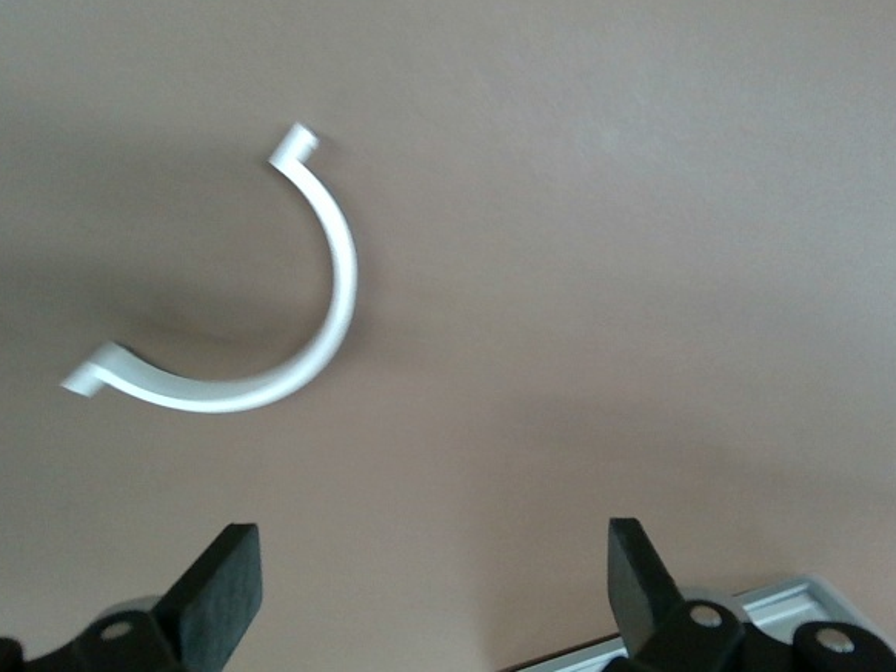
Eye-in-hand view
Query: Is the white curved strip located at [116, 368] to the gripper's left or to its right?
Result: Left.
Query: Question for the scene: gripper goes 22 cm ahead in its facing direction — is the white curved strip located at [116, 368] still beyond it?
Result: No.
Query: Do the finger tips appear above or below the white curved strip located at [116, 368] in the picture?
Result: Below.
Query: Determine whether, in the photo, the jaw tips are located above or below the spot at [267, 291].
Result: Below.
